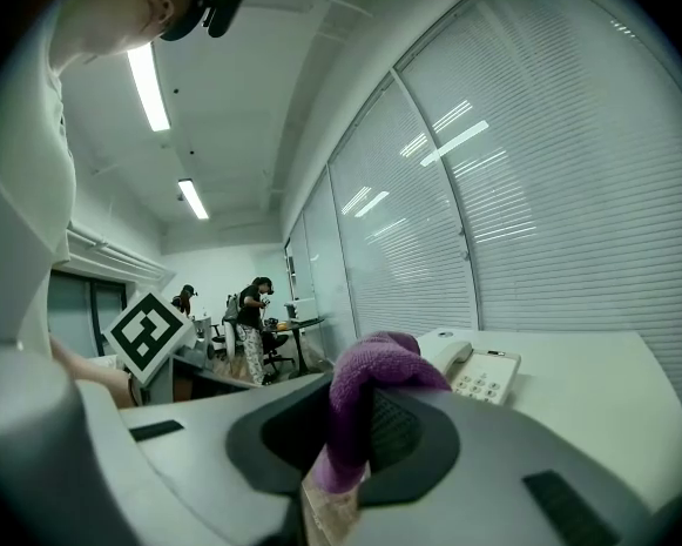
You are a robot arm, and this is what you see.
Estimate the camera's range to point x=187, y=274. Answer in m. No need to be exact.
3.5 m
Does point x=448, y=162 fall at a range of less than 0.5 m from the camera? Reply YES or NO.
NO
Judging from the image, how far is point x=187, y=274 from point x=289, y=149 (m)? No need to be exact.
3.6 m
